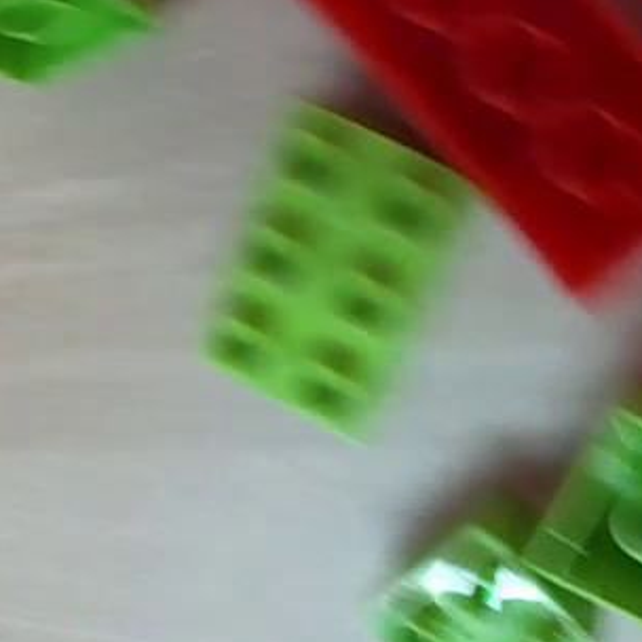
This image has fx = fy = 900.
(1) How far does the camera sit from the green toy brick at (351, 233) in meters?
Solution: approximately 0.130 meters
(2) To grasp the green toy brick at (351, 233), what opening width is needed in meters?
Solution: approximately 0.030 meters
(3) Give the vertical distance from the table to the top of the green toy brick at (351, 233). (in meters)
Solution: approximately 0.022 meters
